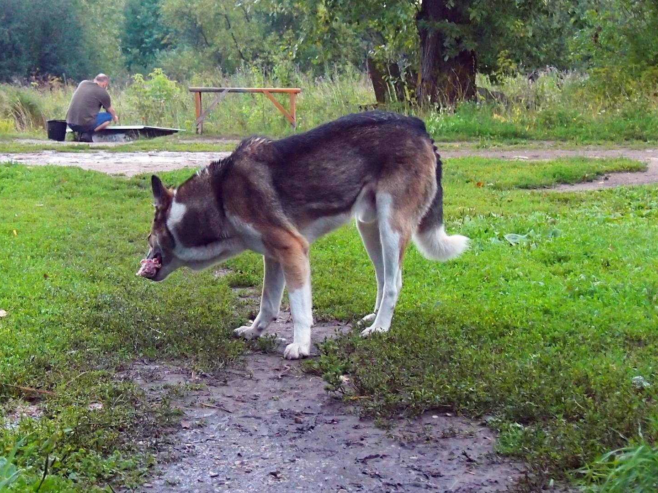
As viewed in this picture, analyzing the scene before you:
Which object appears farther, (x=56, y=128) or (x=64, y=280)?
(x=56, y=128)

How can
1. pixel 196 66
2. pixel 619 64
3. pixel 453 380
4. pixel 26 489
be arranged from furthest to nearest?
pixel 196 66, pixel 619 64, pixel 453 380, pixel 26 489

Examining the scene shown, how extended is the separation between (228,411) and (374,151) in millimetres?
2205

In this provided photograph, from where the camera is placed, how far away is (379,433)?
3958mm

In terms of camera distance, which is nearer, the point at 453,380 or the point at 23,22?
the point at 453,380

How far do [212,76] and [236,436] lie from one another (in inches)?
1028

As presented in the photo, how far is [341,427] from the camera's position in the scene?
4054mm

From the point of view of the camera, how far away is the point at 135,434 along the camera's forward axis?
3829mm

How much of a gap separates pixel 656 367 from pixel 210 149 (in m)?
13.2

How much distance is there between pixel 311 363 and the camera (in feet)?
16.4

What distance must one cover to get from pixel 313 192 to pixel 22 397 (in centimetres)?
236

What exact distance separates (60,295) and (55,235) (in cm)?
266

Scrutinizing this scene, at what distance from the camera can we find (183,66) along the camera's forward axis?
53.2 m

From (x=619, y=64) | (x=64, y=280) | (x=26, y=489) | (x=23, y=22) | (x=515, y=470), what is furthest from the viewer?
(x=23, y=22)

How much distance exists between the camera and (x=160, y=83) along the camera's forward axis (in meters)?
23.7

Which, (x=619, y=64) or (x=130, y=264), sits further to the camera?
(x=619, y=64)

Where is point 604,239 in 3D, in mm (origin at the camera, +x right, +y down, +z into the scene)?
(2485, -60, 7451)

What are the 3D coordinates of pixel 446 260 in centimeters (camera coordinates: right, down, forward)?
(92, 11, 647)

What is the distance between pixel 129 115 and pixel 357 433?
21.6m

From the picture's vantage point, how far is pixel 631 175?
11.8 meters

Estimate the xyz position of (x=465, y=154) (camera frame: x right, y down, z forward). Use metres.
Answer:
(2.46, -1.67, 14.81)

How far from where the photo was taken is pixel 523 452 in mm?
3538

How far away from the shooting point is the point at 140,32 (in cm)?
6527
